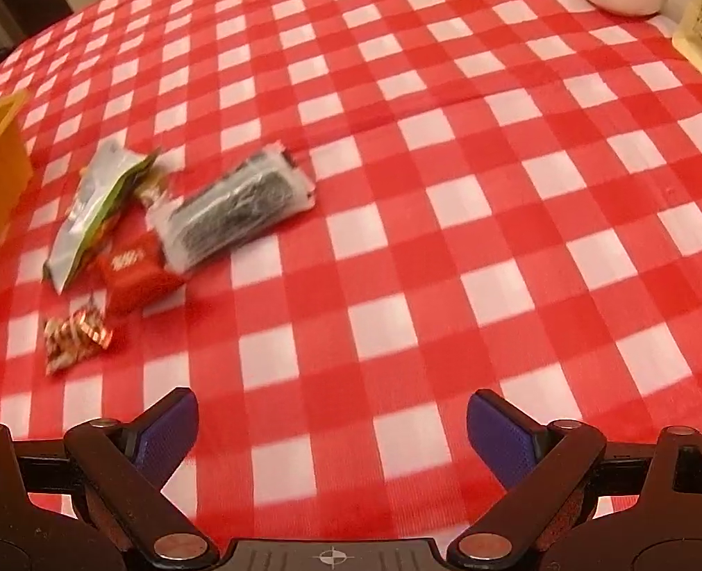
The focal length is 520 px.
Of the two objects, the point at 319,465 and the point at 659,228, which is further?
the point at 659,228

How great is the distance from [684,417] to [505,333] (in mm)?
89

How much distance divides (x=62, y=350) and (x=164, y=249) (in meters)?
0.084

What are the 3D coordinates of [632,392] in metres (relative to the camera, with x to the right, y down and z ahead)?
(0.117, 0.045, 0.189)

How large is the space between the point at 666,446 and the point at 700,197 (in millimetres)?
211

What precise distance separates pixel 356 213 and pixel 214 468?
14.5 centimetres

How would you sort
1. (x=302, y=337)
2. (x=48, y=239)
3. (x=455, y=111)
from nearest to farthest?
1. (x=302, y=337)
2. (x=455, y=111)
3. (x=48, y=239)

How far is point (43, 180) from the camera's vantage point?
0.363 meters

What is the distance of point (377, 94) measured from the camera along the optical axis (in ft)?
1.041

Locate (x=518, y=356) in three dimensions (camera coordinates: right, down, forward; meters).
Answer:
(0.071, 0.030, 0.211)

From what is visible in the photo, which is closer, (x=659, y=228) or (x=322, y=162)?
(x=659, y=228)

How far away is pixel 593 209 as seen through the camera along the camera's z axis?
0.240 metres

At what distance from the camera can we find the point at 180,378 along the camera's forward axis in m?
0.242

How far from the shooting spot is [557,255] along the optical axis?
9.13 inches

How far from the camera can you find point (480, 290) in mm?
232

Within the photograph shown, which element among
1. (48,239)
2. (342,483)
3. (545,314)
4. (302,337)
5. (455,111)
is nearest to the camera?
(342,483)

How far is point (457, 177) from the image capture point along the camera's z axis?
0.880 ft

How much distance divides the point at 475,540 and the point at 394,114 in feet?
0.911

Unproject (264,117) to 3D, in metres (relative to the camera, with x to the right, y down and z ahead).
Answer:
(-0.057, -0.112, 0.332)

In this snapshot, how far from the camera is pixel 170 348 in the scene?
9.93 inches

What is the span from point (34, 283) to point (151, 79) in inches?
8.29

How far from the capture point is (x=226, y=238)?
26.5 centimetres

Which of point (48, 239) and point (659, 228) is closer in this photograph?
point (659, 228)
